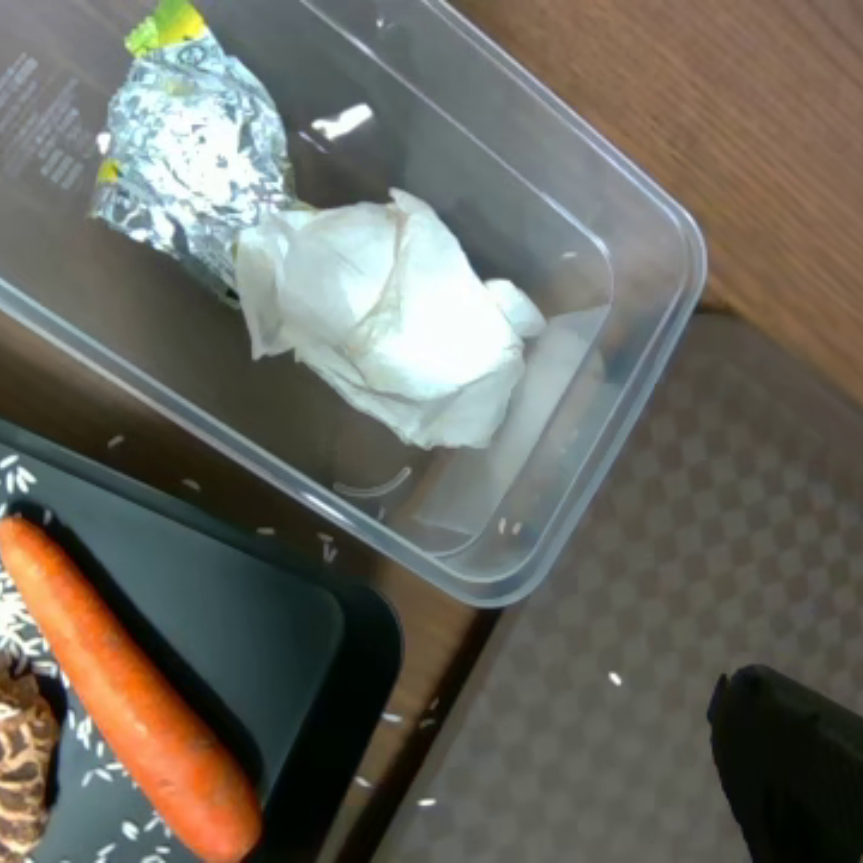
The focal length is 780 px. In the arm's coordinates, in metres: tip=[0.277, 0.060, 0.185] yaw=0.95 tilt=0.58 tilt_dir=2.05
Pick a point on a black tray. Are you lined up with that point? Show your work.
Black tray: at (269, 636)
Going straight down, the gripper lands at: (195, 552)
Error right in the picture ≈ 0.028 m
Error up in the picture ≈ -0.032 m
Picture right, in the arm's axes = (cos(yaw), sin(yaw)) = (cos(0.95), sin(0.95)) = (0.582, 0.813)
Picture up, in the arm's axes = (-sin(yaw), cos(yaw)) = (-0.813, 0.582)
Move = error right × picture right + error up × picture up = 0.028 × (0.582, 0.813) + (-0.032) × (-0.813, 0.582) = (0.042, 0.004) m
Target = tip + move = (0.277, 0.060) + (0.042, 0.004) = (0.319, 0.064) m
Length of the move = √(0.042² + 0.004²) = 0.042 m
Lined up (within 0.02 m)? 0.042 ≥ 0.02, so no
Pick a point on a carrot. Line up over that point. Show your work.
Carrot: at (185, 770)
Going straight down, the gripper lands at: (195, 552)
Error right in the picture ≈ -0.004 m
Error up in the picture ≈ -0.070 m
Picture right, in the arm's axes = (cos(yaw), sin(yaw)) = (cos(0.95), sin(0.95)) = (0.582, 0.813)
Picture up, in the arm's axes = (-sin(yaw), cos(yaw)) = (-0.813, 0.582)
Move = error right × picture right + error up × picture up = -0.004 × (0.582, 0.813) + (-0.070) × (-0.813, 0.582) = (0.055, -0.044) m
Target = tip + move = (0.277, 0.060) + (0.055, -0.044) = (0.332, 0.016) m
Length of the move = √(0.055² + (-0.044)²) = 0.070 m
Lined up already (within 0.02 m)? 0.070 ≥ 0.02, so no
